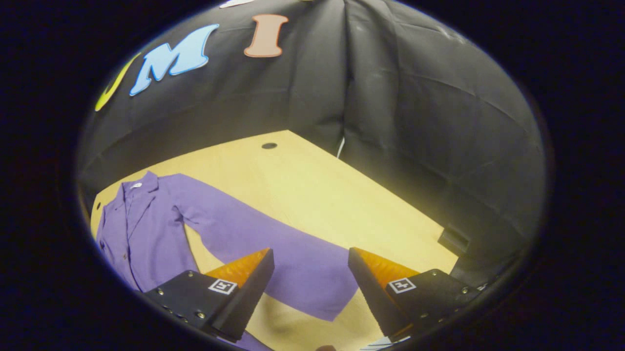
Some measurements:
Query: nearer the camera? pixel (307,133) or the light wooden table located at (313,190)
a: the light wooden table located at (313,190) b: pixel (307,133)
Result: a
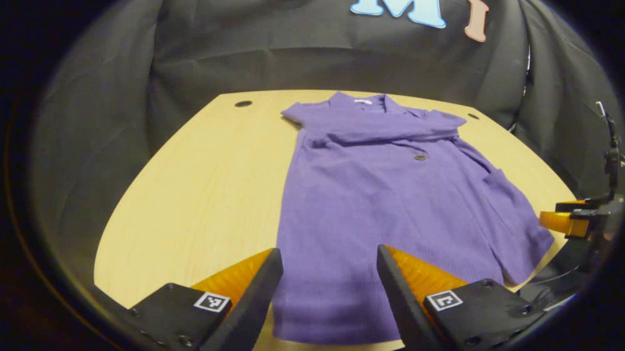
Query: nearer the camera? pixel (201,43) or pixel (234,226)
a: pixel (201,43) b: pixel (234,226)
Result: b
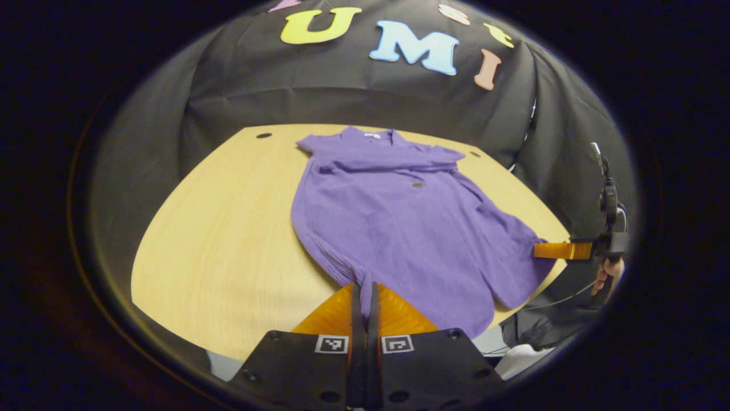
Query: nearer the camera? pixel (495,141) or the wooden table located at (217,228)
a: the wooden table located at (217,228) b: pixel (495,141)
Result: a
